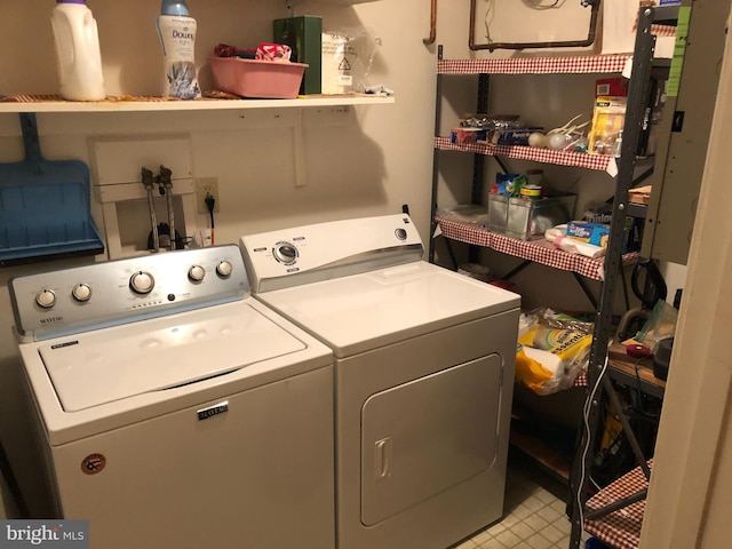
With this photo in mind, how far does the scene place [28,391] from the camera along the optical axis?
1584mm

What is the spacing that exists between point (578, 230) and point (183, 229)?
138cm

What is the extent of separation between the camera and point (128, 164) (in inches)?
75.0

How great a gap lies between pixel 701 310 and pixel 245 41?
6.06 ft

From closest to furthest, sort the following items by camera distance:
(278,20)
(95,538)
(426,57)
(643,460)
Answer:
1. (95,538)
2. (643,460)
3. (278,20)
4. (426,57)

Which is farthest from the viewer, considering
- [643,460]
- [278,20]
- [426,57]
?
[426,57]

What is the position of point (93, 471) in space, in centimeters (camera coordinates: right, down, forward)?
(-58, 42, 127)

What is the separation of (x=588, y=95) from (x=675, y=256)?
109cm

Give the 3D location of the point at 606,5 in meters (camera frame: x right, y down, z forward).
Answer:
(0.83, -0.93, 2.05)

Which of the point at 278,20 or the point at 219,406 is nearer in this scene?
the point at 219,406

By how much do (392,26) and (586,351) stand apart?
4.76 ft

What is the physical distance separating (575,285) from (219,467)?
167 cm

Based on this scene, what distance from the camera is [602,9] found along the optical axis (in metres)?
2.12

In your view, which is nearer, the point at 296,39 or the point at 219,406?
the point at 219,406

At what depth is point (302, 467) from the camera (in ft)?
5.23

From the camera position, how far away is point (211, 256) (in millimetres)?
1855

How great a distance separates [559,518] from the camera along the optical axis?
226 cm

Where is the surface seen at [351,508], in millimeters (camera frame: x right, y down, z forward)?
(-42, 685, 1741)

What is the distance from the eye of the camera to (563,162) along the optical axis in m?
1.99

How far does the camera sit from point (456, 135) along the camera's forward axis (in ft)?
7.72

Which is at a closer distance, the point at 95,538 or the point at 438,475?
the point at 95,538

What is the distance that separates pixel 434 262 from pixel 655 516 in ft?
7.03

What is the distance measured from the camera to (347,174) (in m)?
2.41
